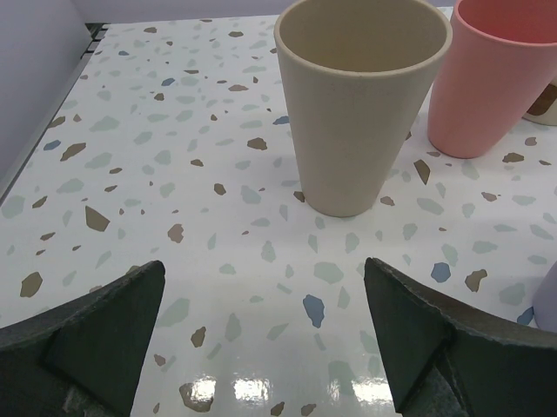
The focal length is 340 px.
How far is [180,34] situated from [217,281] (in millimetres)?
351

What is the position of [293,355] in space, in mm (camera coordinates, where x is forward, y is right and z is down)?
(200, 6, 85)

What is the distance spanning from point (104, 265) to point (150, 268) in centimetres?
13.1

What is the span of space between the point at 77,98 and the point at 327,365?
36.4 cm

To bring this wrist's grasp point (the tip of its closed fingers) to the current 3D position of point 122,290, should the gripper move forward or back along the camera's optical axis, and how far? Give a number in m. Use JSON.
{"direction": "back", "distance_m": 0.039}

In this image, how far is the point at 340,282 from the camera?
0.738 feet

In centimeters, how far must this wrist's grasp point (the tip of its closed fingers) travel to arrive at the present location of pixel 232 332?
8.3

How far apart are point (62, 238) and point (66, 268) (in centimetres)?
2.9

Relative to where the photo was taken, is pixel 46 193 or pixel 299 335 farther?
pixel 46 193

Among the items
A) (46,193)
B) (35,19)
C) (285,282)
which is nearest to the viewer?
(285,282)

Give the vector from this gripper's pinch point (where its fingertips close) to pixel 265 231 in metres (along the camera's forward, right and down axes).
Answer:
(0.103, -0.005, -0.009)

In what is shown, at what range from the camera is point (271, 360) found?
19.9 centimetres

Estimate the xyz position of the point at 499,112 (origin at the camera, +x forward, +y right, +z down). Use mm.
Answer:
(234, 151, -69)

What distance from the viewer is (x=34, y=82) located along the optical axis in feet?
1.244

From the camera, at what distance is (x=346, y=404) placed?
0.602 ft

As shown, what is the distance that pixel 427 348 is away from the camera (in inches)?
3.47

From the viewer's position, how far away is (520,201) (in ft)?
0.839

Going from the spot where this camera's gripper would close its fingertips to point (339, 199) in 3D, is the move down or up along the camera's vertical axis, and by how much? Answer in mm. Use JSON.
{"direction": "up", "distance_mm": 33}

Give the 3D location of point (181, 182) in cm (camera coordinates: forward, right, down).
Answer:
(28.3, -8.6, -2.4)

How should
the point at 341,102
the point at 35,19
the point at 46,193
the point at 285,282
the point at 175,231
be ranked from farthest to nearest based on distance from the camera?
the point at 35,19 → the point at 46,193 → the point at 175,231 → the point at 285,282 → the point at 341,102

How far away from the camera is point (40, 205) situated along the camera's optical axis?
0.906 ft

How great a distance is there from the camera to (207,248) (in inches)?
9.66

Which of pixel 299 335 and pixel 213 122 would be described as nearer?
pixel 299 335

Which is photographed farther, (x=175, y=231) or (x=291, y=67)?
(x=175, y=231)

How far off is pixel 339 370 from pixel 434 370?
0.121 m

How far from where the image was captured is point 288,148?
0.300 metres

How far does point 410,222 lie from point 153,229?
192mm
